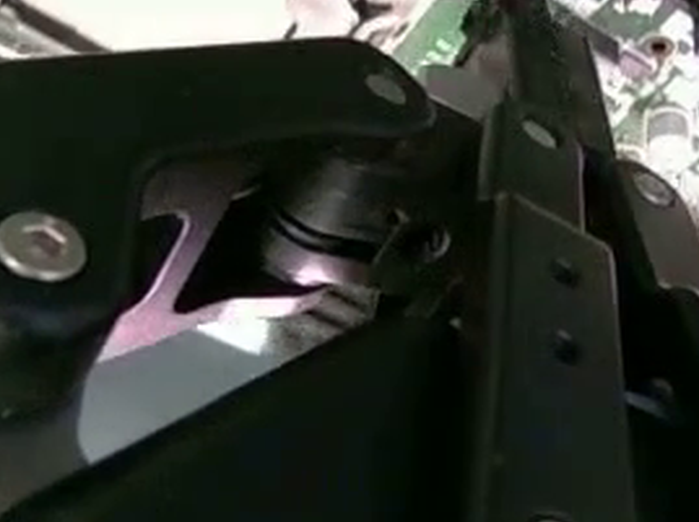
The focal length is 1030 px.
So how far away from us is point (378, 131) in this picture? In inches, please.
About 4.3 inches
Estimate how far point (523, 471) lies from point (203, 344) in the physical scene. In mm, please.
About 192 millimetres
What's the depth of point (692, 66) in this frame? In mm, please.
About 173 millimetres
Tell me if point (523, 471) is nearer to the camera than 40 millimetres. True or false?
False
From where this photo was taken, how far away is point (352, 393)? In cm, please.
About 8.2 centimetres
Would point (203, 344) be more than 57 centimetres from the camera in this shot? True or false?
False
